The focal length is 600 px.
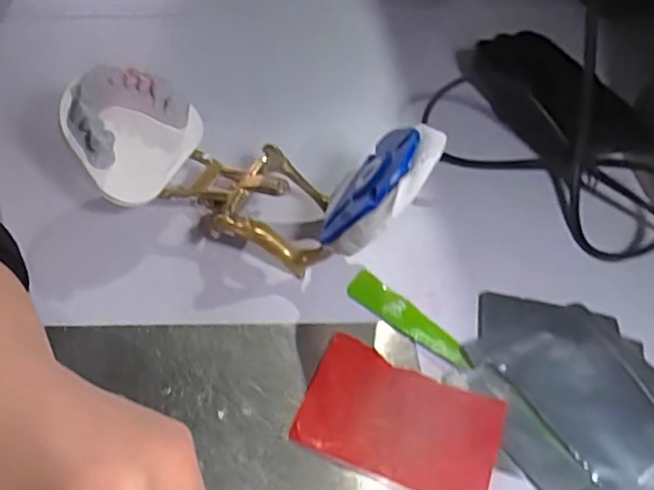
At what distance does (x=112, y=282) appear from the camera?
0.970 ft

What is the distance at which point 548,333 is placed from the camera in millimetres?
296

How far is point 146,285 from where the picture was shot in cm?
29.7

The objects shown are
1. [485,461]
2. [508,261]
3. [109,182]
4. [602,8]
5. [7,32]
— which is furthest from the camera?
[602,8]

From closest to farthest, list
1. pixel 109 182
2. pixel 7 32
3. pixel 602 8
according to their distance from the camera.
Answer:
1. pixel 109 182
2. pixel 7 32
3. pixel 602 8

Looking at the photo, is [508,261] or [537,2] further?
[537,2]

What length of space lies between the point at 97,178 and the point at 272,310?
110 mm

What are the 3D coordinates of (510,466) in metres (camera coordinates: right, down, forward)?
(0.076, 0.093, 0.255)

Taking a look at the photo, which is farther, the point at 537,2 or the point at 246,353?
the point at 537,2

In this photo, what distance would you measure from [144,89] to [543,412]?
0.25 m

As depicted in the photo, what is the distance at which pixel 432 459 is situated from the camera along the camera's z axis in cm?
25.3

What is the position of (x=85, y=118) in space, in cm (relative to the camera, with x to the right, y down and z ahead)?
(-11.8, -6.2, 28.5)

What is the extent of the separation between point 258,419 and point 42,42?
1.050 ft

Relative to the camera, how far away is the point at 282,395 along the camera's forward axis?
0.26 metres

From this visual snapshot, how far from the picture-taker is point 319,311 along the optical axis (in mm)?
301

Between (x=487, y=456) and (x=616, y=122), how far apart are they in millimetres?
229

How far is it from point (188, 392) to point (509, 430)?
14.2 centimetres

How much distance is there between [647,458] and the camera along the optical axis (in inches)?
10.43

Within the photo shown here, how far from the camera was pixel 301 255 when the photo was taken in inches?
12.07

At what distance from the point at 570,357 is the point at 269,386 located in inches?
5.49

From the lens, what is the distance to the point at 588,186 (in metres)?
0.37

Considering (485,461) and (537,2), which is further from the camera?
(537,2)

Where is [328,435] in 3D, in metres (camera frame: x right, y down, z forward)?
(0.001, 0.083, 0.254)
